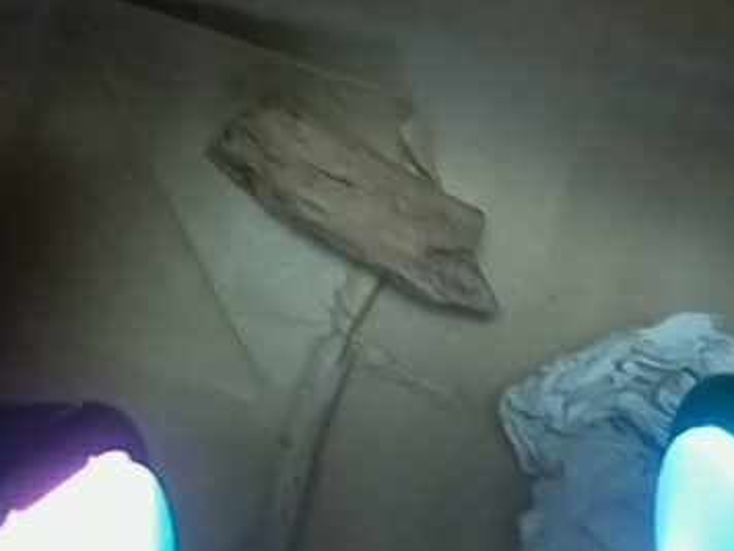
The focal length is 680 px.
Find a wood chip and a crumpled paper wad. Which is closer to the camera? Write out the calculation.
Wood chip: pixel (355, 203), depth ~ 14.7 cm
Crumpled paper wad: pixel (603, 446), depth ~ 12.2 cm
Depths: 12.2 < 14.7
Closer to the camera: crumpled paper wad
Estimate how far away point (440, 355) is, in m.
0.151
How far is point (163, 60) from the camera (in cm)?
15.3
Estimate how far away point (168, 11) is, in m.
0.152
